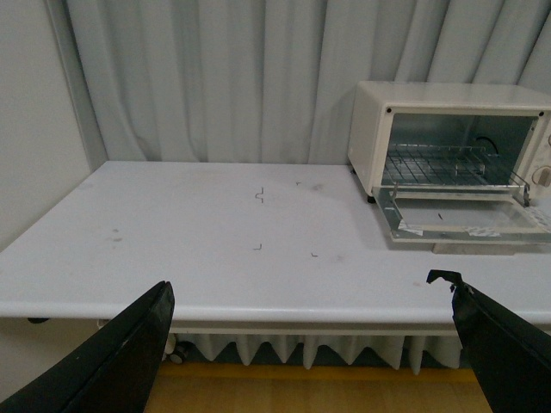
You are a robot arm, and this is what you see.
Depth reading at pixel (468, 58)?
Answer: I'd say 0.698 m.
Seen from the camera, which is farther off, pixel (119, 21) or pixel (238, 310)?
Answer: Pixel (119, 21) is the farther one.
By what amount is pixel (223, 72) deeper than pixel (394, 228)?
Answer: Approximately 0.208 m.
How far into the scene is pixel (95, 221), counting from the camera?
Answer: It's roughly 0.591 m from the lens.
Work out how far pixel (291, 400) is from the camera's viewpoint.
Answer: About 0.917 m.
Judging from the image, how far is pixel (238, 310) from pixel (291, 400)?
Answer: Around 0.630 m, point to point.
